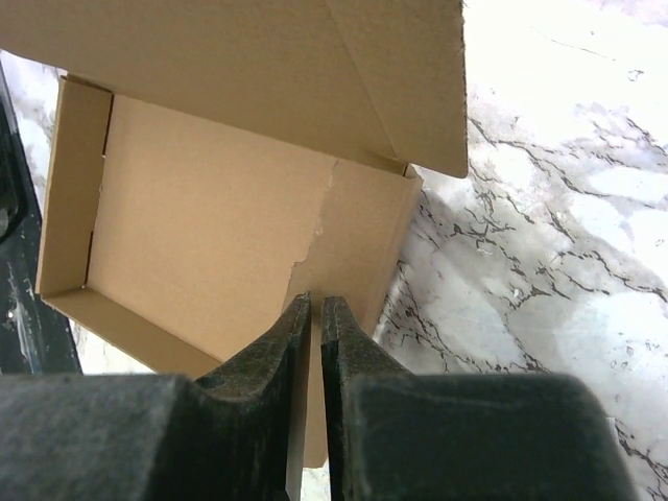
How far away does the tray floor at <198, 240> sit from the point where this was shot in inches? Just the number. 9.2
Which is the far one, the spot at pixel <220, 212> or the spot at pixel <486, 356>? spot at pixel <220, 212>
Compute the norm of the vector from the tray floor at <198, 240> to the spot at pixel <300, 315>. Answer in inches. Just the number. 5.3
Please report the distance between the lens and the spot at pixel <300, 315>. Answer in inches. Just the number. 4.7
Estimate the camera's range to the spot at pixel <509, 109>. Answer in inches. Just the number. 6.9
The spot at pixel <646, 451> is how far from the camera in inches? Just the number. 5.6
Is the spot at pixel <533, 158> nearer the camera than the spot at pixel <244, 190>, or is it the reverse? spot at pixel <533, 158>
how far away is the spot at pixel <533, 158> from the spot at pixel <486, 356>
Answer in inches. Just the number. 3.4
